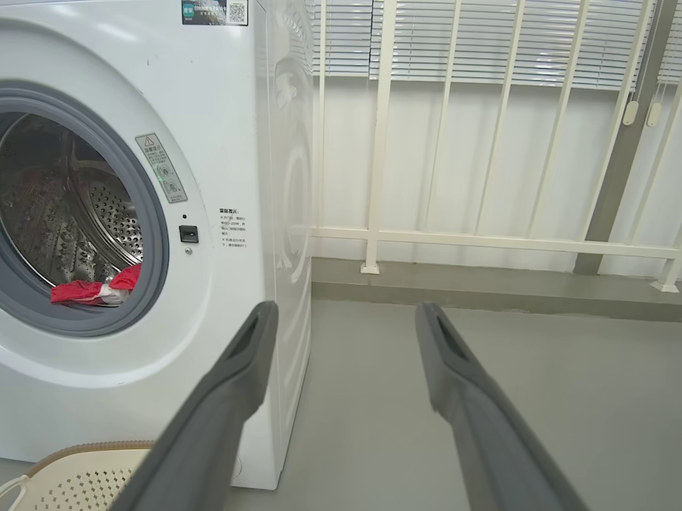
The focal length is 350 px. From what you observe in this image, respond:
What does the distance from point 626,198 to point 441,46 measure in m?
0.98

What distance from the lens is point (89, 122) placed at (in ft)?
1.36

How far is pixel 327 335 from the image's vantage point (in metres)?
1.14

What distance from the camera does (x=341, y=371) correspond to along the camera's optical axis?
0.95 meters

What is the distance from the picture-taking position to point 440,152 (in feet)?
4.73

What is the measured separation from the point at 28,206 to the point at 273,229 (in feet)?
2.01

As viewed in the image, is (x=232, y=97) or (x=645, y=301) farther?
(x=645, y=301)

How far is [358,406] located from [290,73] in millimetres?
711

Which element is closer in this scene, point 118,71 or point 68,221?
point 118,71

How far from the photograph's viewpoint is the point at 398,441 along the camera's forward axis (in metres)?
0.73

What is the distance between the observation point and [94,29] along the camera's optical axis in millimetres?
370

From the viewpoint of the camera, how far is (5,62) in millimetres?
398

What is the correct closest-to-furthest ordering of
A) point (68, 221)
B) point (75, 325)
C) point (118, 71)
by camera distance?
1. point (118, 71)
2. point (75, 325)
3. point (68, 221)

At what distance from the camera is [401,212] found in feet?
5.06

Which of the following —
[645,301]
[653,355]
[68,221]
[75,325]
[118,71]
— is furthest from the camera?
[645,301]

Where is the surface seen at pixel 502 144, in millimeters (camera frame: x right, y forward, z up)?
(647, 1445, 444)

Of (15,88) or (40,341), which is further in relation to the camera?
(40,341)

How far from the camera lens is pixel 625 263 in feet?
4.97

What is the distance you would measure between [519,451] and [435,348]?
1.29 inches

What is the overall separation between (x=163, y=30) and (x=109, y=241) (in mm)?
675

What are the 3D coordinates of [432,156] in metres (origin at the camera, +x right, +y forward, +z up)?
(0.371, 1.468, 0.402)

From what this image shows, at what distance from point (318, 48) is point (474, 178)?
787 mm

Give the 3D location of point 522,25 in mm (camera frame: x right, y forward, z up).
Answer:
(620, 1242, 788)
